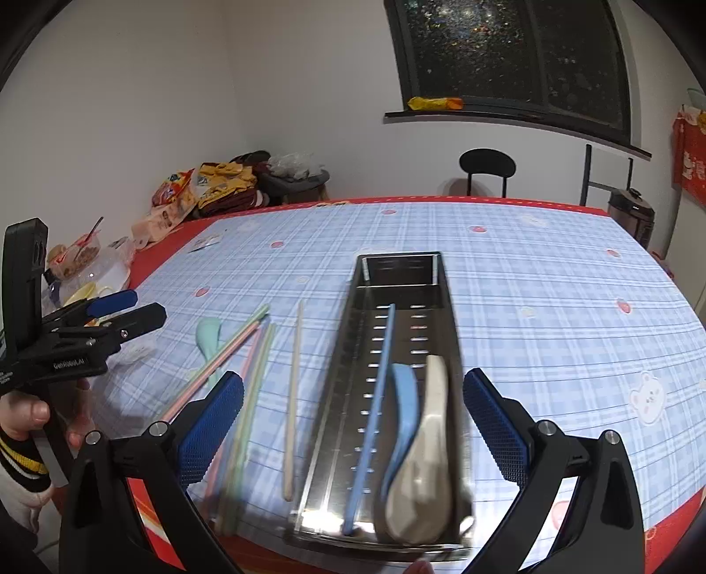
nearer of point (x=460, y=439) and point (x=151, y=401): point (x=460, y=439)
nearer of point (x=513, y=391) and point (x=435, y=68): point (x=513, y=391)
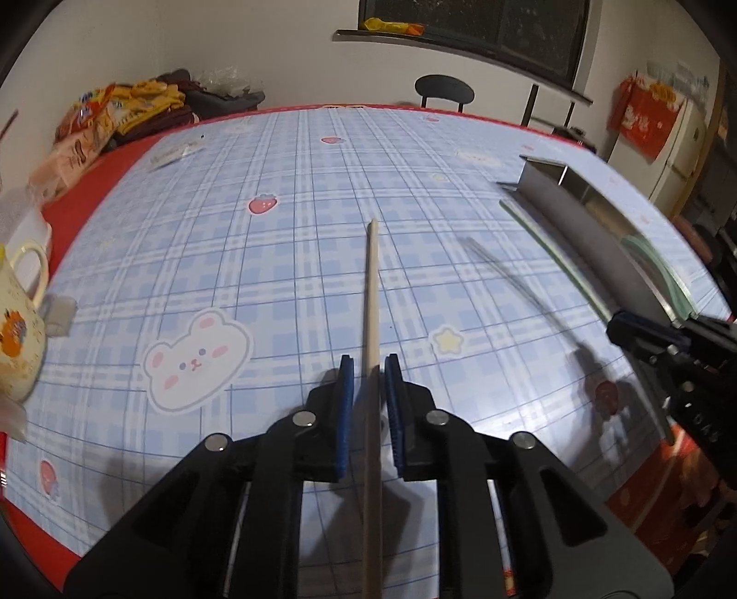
nearer of point (x=218, y=258) and point (x=405, y=137): point (x=218, y=258)
nearer of point (x=207, y=326) and point (x=349, y=362): point (x=349, y=362)
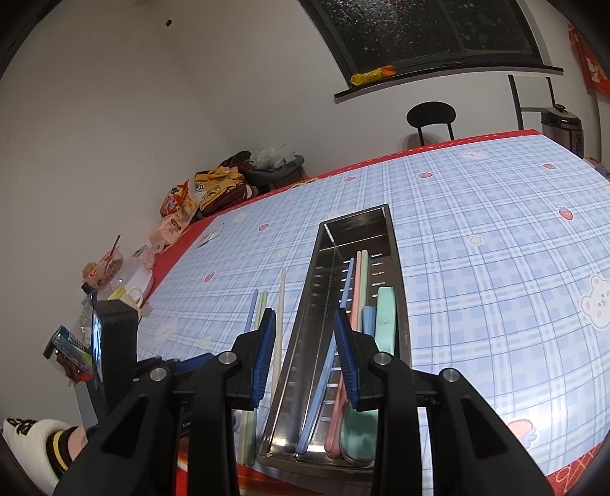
nearer of point (x=296, y=184) and point (x=280, y=138): point (x=296, y=184)
nearer of point (x=300, y=392) and point (x=329, y=81): point (x=300, y=392)
